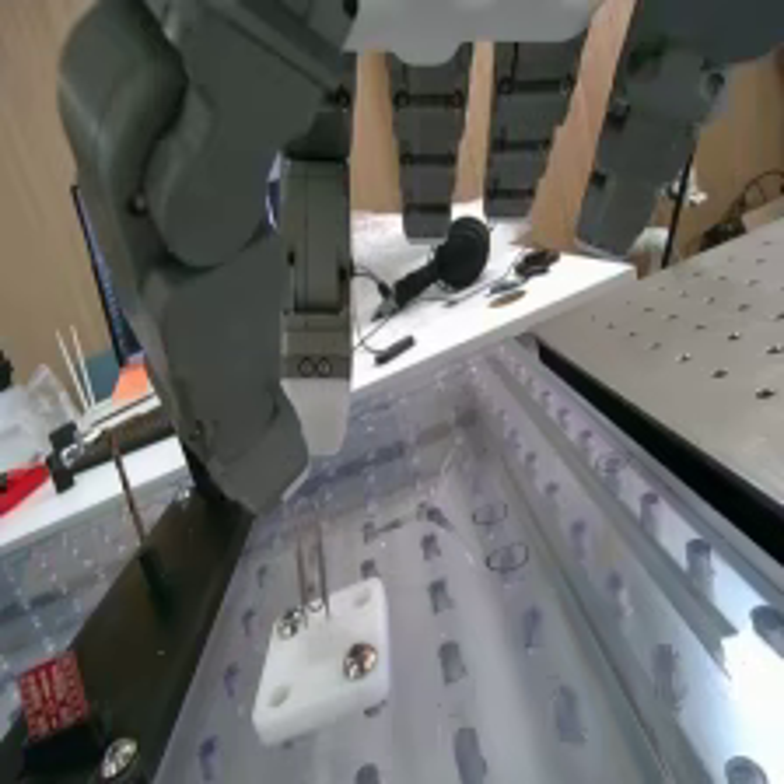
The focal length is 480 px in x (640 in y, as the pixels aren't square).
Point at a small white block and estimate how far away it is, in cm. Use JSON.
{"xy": [302, 687], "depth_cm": 13.7}
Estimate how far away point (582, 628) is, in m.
0.129
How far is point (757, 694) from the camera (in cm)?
10.0
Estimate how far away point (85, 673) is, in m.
0.182
